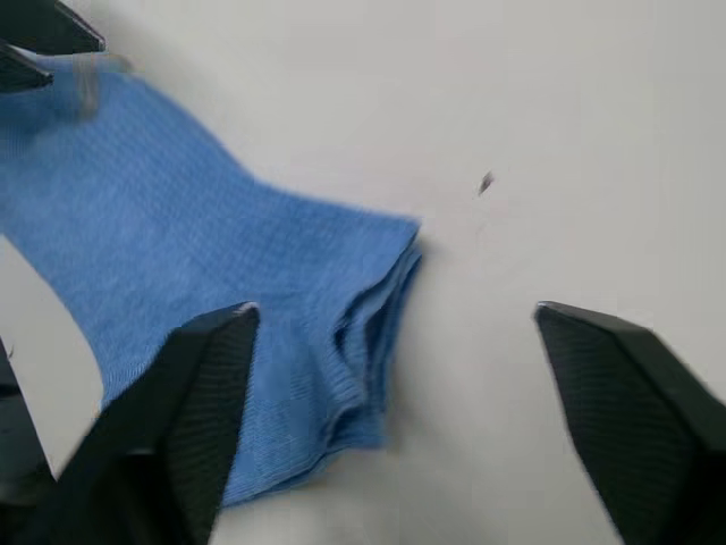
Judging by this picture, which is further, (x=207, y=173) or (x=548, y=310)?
(x=207, y=173)

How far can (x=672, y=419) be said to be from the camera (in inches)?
2.39

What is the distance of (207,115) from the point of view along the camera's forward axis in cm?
19.1

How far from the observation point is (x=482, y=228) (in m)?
0.143

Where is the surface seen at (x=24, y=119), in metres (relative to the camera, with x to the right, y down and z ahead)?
(-0.151, -0.067, 0.195)

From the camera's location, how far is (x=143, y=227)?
0.169 metres

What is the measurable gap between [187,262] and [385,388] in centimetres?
8.4

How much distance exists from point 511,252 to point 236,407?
9.4cm

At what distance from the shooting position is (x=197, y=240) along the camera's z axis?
0.528 ft

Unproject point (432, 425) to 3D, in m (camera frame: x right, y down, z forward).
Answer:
(0.019, 0.042, 0.121)

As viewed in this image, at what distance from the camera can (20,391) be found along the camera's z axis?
154mm

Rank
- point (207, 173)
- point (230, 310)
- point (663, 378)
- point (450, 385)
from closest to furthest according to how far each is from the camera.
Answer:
point (663, 378) → point (230, 310) → point (450, 385) → point (207, 173)

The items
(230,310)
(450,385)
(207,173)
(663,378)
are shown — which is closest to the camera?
(663,378)

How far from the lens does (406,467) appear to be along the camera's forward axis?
0.119 meters

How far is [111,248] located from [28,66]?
0.085 meters

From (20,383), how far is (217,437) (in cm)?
12.7

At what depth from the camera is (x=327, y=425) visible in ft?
0.393

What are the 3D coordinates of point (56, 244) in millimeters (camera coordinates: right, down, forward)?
(-121, -10, 173)

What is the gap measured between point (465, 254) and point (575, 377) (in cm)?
6.1

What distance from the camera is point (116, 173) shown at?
0.595ft

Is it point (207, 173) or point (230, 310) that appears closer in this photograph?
point (230, 310)

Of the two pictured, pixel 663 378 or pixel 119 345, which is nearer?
pixel 663 378
